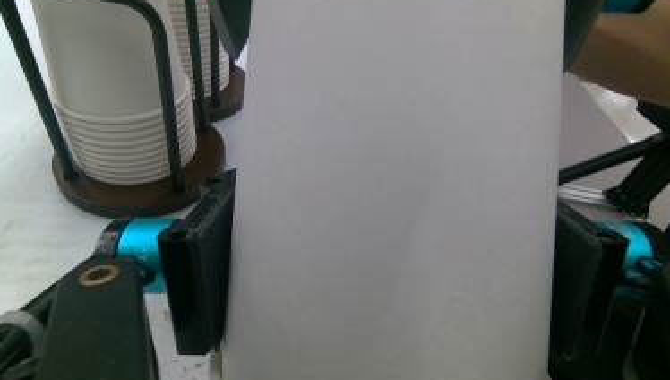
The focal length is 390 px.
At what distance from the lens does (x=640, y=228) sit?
0.081 m

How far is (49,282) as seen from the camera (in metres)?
0.201

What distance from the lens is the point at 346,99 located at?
6.4 centimetres

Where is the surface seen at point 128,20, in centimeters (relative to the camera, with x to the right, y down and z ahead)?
(-10.0, -8.2, 18.8)

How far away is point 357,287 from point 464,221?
2.1cm

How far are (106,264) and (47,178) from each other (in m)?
0.232

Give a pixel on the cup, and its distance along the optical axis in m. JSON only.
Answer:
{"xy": [396, 172], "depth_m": 0.063}

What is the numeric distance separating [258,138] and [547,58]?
5.4cm

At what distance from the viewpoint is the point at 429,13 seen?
0.060 meters

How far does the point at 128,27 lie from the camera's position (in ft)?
0.621

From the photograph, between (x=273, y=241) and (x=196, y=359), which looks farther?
(x=196, y=359)

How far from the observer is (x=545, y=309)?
2.91 inches

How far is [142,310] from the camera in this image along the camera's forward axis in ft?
0.199

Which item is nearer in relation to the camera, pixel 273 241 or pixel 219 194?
pixel 273 241

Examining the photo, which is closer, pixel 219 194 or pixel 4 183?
pixel 219 194

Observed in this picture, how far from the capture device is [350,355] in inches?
2.59

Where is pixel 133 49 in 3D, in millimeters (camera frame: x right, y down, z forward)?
(-102, -71, 196)
